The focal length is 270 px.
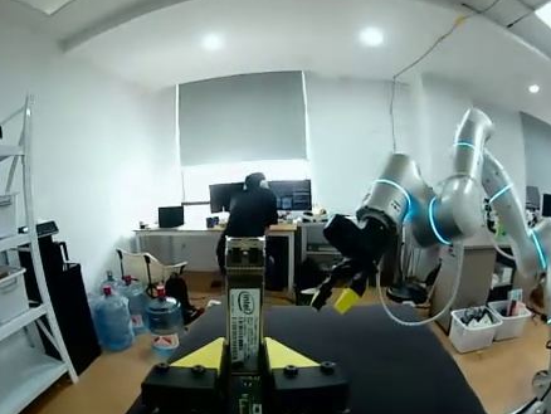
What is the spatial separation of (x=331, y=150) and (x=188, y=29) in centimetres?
204.5

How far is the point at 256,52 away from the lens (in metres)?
2.457

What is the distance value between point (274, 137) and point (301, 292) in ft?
5.963

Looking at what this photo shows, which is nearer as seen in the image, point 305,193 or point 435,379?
point 435,379

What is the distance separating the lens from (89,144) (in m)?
1.978

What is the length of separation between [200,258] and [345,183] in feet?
6.790

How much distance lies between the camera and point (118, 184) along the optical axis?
2429mm

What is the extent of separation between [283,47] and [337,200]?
1.831m

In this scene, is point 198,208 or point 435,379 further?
point 198,208

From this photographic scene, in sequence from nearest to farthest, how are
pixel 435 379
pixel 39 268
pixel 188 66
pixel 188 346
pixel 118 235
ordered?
pixel 435 379 < pixel 188 346 < pixel 39 268 < pixel 118 235 < pixel 188 66

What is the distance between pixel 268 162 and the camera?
124.26 inches

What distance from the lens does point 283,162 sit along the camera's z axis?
10.299 ft

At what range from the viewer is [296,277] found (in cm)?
259.1

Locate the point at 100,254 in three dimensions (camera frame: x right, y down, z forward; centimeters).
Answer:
(-164.7, 41.3, 207.0)

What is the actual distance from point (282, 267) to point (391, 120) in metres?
2.239

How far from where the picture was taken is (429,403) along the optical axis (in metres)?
0.334

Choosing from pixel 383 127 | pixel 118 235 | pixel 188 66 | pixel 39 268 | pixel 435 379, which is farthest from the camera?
pixel 383 127

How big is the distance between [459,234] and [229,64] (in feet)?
9.773

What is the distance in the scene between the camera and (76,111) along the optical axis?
1761 millimetres

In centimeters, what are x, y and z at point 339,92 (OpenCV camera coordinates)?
(80.7, -142.4, 300.6)

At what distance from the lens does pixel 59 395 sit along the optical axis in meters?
0.847

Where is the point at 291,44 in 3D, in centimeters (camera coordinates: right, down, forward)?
(20.3, -164.0, 230.7)

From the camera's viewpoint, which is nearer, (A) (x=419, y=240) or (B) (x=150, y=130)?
(A) (x=419, y=240)
